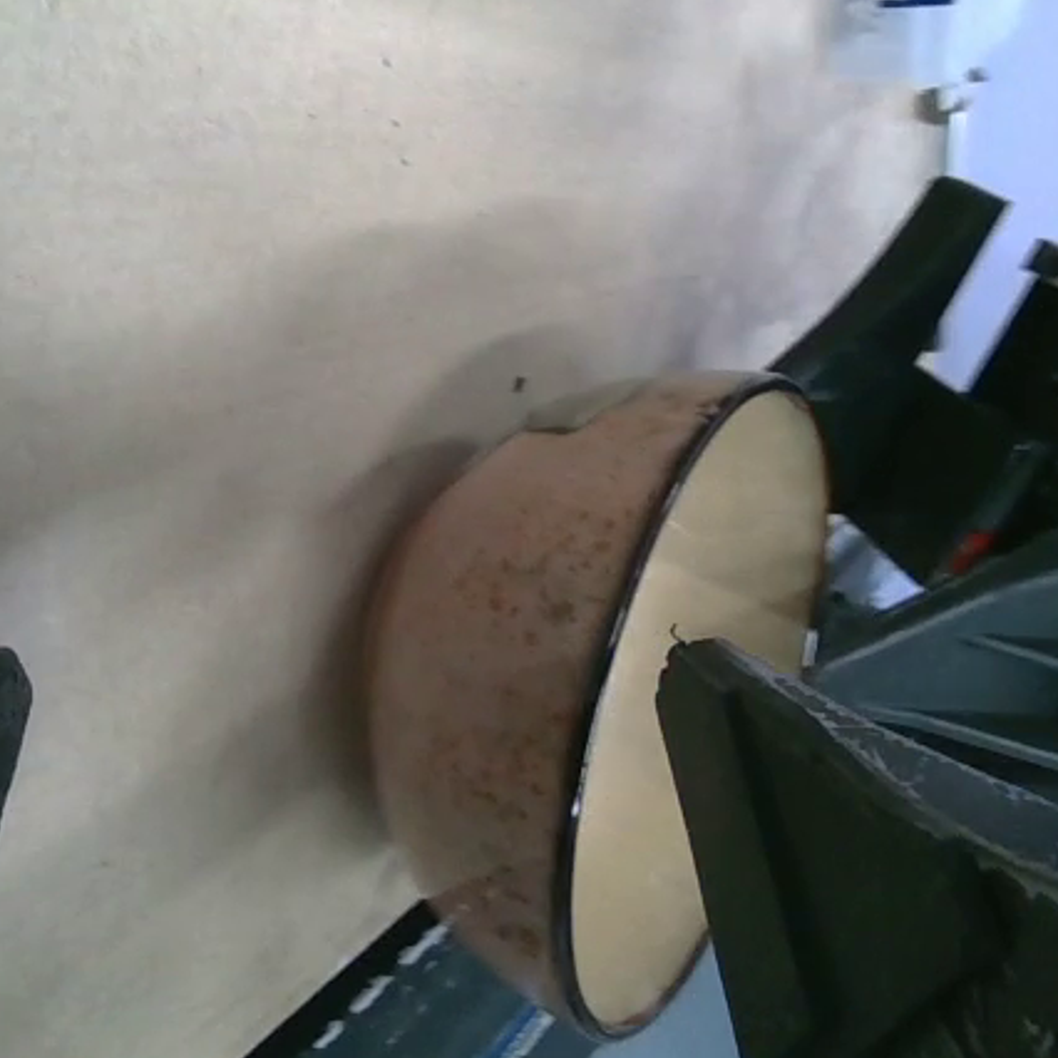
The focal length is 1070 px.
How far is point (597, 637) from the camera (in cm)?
15.7
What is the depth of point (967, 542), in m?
0.28
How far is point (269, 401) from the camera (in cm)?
18.4
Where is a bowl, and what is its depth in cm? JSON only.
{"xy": [500, 674], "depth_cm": 16.9}
